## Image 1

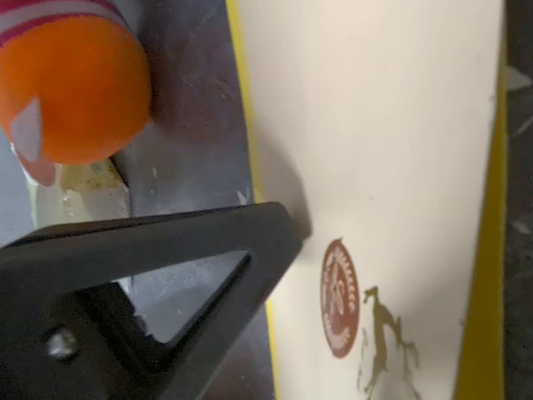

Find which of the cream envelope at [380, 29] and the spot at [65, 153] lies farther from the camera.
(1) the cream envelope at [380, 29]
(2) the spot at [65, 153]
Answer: (2)
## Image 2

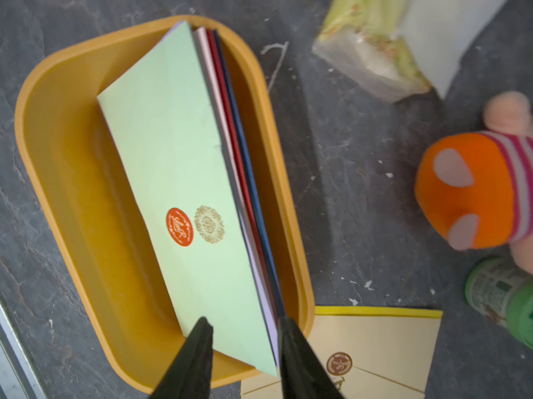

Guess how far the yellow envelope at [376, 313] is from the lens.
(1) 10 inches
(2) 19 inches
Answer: (1)
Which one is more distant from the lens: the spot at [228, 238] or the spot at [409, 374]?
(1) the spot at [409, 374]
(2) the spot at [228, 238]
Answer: (1)
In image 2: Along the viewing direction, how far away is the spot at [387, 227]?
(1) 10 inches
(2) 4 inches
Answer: (1)
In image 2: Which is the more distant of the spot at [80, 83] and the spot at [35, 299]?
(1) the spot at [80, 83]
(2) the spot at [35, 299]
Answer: (2)
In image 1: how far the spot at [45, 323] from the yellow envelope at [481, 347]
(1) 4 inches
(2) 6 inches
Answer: (1)
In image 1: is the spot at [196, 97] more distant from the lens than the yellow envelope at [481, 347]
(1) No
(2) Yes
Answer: (2)
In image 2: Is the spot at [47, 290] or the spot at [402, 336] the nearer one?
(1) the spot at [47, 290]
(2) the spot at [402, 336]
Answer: (1)
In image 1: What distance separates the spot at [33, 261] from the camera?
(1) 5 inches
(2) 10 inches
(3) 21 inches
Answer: (1)
